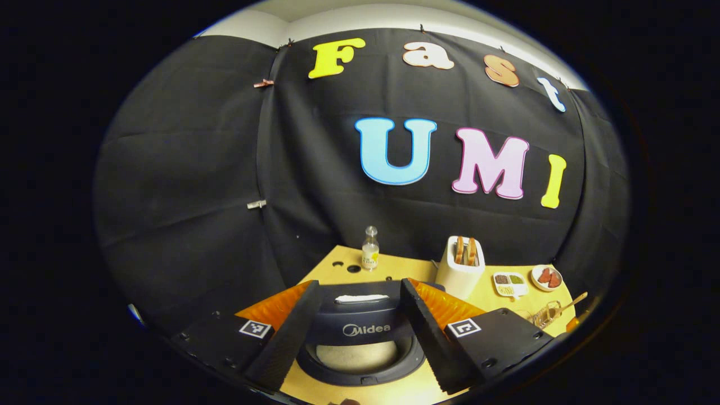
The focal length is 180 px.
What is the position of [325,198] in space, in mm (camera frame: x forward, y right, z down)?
(828, -160, -45)

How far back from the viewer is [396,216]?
0.776m

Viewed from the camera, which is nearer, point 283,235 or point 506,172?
point 506,172

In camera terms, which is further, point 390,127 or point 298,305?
point 390,127

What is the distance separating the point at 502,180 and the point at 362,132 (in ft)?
2.184

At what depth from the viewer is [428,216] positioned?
0.734 metres

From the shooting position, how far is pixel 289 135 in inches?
31.02

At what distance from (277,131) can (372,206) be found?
25.90 inches

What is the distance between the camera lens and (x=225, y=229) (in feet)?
2.122

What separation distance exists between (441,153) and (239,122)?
3.105 ft

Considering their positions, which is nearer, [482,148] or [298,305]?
[298,305]

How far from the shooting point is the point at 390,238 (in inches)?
31.89

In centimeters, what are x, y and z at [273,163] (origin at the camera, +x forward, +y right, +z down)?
(83.2, -45.3, -25.2)

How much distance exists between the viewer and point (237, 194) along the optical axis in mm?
713

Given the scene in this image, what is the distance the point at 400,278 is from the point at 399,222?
284 mm

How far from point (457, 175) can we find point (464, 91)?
0.460 m

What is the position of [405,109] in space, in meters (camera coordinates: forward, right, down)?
(0.652, 0.197, -0.477)

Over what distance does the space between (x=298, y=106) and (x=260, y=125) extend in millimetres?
240

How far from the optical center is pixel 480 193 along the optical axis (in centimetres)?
64.0

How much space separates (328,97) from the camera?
28.36 inches

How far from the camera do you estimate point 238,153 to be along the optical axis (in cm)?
67.8

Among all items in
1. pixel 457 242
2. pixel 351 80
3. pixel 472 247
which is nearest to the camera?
pixel 472 247

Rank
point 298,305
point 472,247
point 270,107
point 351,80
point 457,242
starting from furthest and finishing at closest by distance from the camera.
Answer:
point 270,107
point 351,80
point 457,242
point 472,247
point 298,305
